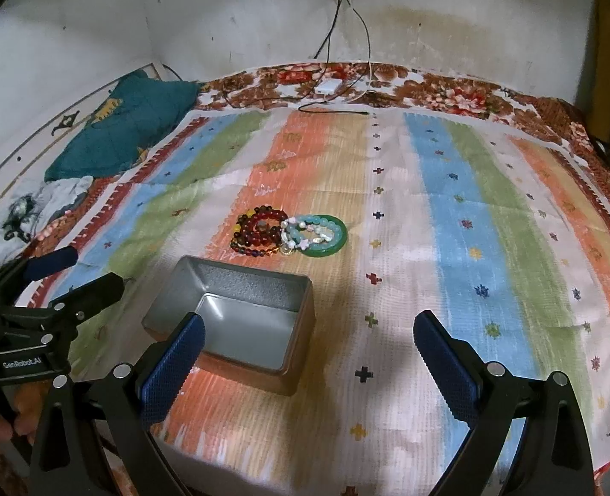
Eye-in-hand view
Is pixel (203, 367) out past 9.8 cm from the camera? Answer yes or no.
=> Yes
Is pixel (299, 175) out past 60 cm from the camera? Answer yes or no.
=> No
Is pixel (330, 250) out past 15 cm from the camera? Answer yes or no.
=> Yes
Is pixel (168, 310) out past 30 cm from the camera? Answer yes or no.
=> No
